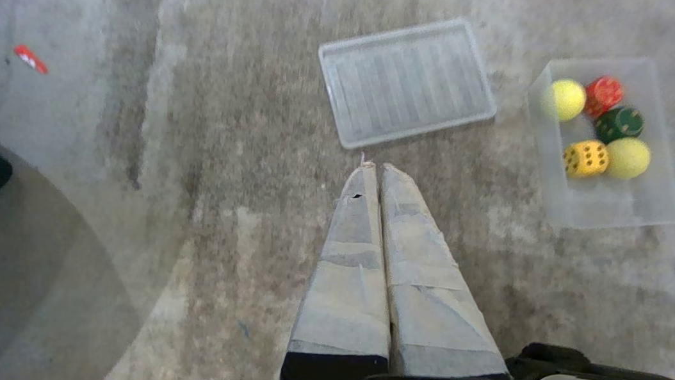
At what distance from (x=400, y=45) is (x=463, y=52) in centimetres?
11.0

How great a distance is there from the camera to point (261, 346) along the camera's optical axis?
62.0 cm

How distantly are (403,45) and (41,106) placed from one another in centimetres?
60.5

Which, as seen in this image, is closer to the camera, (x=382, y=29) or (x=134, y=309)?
(x=134, y=309)

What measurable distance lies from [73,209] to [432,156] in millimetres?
577

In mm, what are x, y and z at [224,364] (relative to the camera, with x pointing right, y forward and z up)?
(-170, 612, -261)

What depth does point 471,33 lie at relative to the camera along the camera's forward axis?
2.390 ft

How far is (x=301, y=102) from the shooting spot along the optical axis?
0.695 meters

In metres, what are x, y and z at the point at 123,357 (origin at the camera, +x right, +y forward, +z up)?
(-0.318, 0.606, -0.250)

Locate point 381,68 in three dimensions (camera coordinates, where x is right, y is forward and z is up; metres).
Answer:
(0.073, 0.712, 0.206)

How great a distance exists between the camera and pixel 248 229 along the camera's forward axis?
2.138ft

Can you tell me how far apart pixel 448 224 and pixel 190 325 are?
1.414ft

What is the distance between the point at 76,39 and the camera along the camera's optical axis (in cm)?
69.5

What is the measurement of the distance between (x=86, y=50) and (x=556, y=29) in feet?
2.670

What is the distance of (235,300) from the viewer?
630mm

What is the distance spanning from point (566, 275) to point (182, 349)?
613 mm

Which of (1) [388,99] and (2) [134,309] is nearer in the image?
(2) [134,309]

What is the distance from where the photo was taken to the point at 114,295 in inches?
24.48

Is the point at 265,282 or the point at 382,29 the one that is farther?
the point at 382,29

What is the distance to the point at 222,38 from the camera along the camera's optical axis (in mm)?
709

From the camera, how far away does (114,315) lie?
61.6 cm
